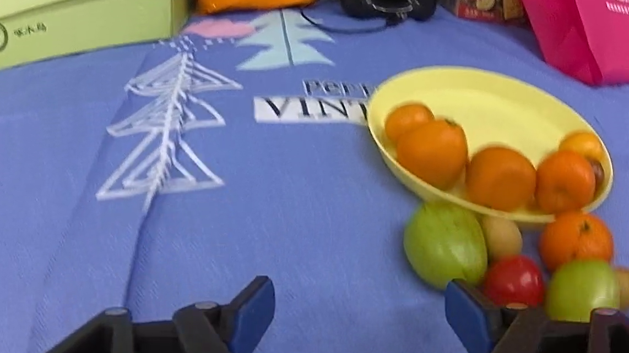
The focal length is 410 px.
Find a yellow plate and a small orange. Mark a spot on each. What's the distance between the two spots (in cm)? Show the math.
Yellow plate: pixel (494, 107), depth ≈ 34.1 cm
Small orange: pixel (433, 149), depth ≈ 22.8 cm
Difference across the image ≈ 9.1 cm
Depth difference = 34.1 - 22.8 = 11.3 cm
Distance = sqrt(difference across the image^2 + depth difference^2) = sqrt(9.1^2 + 11.3^2) = 14.5 cm
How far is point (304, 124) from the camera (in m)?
0.28
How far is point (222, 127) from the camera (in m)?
0.27
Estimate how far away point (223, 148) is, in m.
0.25
